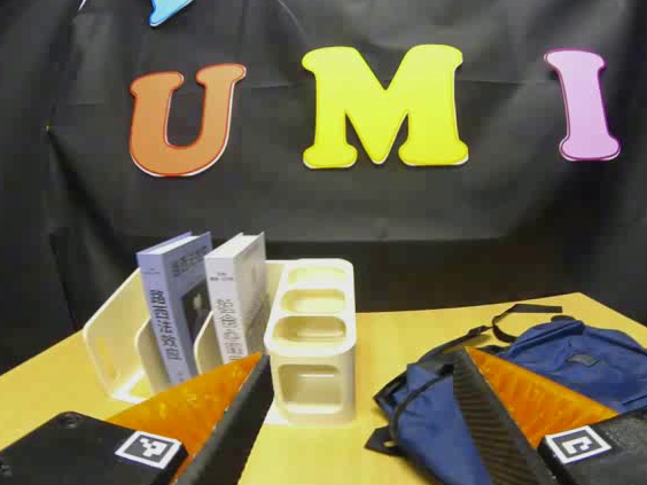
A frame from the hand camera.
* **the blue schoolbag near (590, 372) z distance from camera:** 35 centimetres
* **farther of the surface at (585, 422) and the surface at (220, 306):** the surface at (220, 306)
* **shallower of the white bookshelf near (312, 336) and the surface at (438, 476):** the surface at (438, 476)
